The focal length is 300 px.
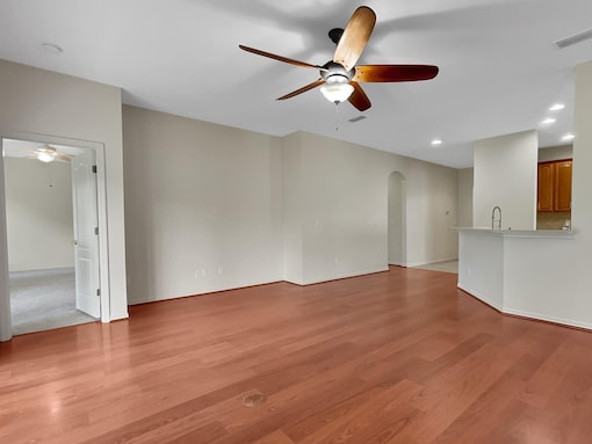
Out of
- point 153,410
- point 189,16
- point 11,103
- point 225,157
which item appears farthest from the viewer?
point 225,157

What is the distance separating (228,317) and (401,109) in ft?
12.4

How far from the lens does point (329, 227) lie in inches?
240

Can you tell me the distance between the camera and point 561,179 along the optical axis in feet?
19.2

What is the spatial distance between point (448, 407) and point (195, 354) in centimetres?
216

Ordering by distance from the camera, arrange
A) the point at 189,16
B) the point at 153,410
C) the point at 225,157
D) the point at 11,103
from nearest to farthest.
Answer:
the point at 153,410, the point at 189,16, the point at 11,103, the point at 225,157

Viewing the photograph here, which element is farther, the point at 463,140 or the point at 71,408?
the point at 463,140

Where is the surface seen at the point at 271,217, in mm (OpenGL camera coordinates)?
(-458, 79, -6047)

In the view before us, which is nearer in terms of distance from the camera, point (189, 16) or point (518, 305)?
point (189, 16)

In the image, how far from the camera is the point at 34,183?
8.07 m

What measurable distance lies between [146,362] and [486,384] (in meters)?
2.77

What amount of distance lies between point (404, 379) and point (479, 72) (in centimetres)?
326

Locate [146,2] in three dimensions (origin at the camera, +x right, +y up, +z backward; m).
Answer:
(-1.10, 1.64, -2.44)

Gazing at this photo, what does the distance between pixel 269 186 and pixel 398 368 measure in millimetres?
4330

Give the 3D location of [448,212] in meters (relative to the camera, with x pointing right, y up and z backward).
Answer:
(4.68, 0.27, -8.73)

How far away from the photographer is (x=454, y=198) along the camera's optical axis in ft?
29.4

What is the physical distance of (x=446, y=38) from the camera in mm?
2632

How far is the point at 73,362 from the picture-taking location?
2787 mm

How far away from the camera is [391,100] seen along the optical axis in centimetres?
400

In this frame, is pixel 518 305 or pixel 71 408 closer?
pixel 71 408

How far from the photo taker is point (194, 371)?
8.19 feet

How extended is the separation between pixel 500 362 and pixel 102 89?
5081 mm

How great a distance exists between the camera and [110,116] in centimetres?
391
